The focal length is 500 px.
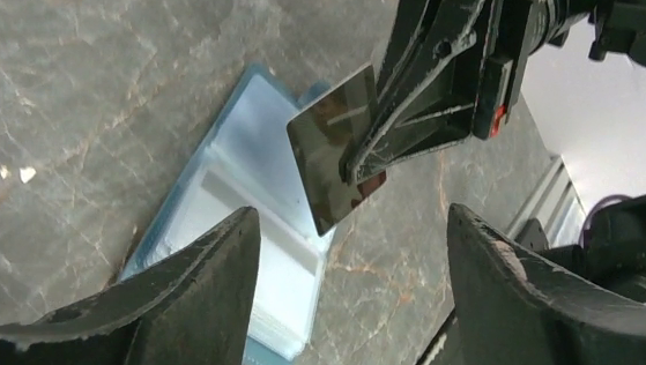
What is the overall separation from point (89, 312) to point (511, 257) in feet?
0.252

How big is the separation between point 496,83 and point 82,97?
0.202 m

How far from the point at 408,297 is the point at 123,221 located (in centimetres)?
21.5

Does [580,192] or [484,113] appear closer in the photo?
[484,113]

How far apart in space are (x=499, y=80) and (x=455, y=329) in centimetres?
22.6

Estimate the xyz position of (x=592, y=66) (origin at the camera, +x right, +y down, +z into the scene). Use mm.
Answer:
(369, -159, 651)

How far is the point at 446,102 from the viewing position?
0.269m

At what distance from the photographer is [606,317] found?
0.221ft

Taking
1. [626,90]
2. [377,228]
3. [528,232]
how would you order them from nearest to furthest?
[377,228], [528,232], [626,90]

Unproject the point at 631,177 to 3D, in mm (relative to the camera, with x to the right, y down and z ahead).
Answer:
(445, -7, 689)

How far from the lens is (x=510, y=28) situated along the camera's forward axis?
0.804 feet

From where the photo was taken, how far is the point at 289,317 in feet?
0.858

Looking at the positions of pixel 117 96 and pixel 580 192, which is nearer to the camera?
pixel 117 96

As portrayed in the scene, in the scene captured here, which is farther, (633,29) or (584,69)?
(584,69)

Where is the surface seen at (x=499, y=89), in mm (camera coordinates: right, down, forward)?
(95, -50, 258)

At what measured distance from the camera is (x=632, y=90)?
63.8cm

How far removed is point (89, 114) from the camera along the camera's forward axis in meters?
0.233

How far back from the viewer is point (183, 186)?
0.249 metres

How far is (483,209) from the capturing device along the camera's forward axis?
0.493 metres

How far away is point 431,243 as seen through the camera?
0.408m

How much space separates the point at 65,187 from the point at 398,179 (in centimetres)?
24.8

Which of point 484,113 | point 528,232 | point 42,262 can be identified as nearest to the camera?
point 42,262
